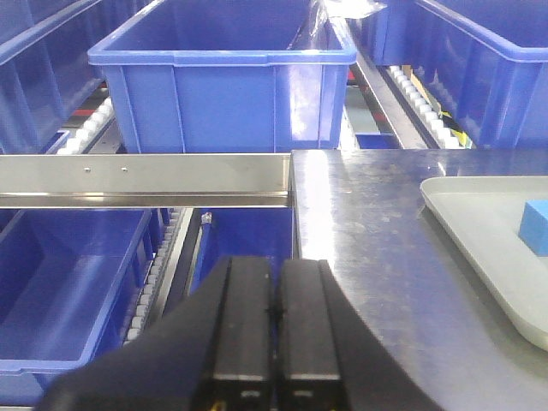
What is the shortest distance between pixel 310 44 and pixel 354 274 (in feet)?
1.66

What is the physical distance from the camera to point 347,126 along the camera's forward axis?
0.74m

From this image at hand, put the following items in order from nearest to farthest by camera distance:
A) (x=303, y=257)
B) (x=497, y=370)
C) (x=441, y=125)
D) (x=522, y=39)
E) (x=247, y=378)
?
(x=247, y=378) < (x=497, y=370) < (x=303, y=257) < (x=441, y=125) < (x=522, y=39)

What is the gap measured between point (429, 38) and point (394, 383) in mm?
887

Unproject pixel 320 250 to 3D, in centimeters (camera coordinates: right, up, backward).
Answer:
(4.8, -5.7, -37.7)

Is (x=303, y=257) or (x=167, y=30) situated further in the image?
(x=167, y=30)

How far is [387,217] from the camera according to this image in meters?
0.42

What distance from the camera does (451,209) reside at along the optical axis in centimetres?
43.1

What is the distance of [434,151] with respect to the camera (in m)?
0.57

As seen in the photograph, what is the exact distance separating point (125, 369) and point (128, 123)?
1.840 feet

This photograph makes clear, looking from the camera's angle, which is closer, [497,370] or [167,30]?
[497,370]

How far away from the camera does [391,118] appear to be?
2.281 feet

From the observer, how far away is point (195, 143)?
603 millimetres

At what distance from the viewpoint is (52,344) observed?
3.224ft

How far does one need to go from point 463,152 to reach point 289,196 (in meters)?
0.24

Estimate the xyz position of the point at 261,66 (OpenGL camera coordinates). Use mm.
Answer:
(-6, 152, -538)

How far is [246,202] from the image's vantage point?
0.62 m

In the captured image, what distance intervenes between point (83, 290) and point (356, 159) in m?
0.88

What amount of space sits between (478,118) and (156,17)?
1.929ft

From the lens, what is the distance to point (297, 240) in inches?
16.19

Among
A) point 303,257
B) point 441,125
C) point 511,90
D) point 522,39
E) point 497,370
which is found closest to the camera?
point 497,370

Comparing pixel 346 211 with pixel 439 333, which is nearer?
pixel 439 333

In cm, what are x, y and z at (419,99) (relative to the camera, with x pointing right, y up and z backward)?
(30.2, 17.0, -84.4)
